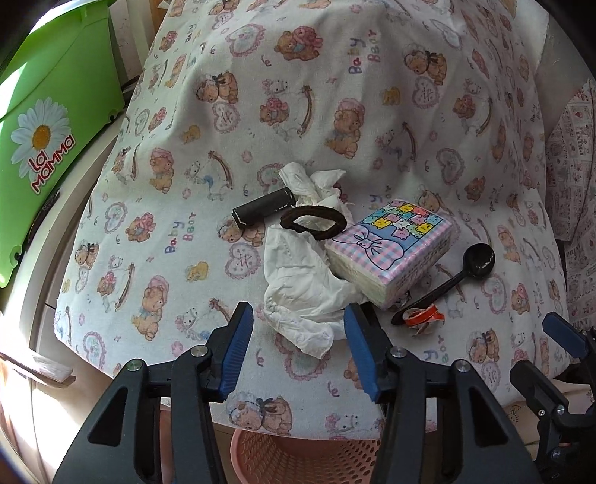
Judging by depth only, is the spot at x=209, y=298 nearer to the viewer than the spot at x=398, y=367? Yes or no? No
Judging by depth only, is the spot at x=358, y=84 nearer to the viewer than the spot at x=164, y=155? Yes or no? Yes
Judging by depth only, is the spot at x=325, y=79 nearer to the viewer than the spot at x=205, y=139? Yes or no? Yes
Let me know the depth of the spot at x=471, y=242. Reply in plain English. From the viewpoint of this photo, the spot at x=471, y=242 is 15.6 centimetres away.
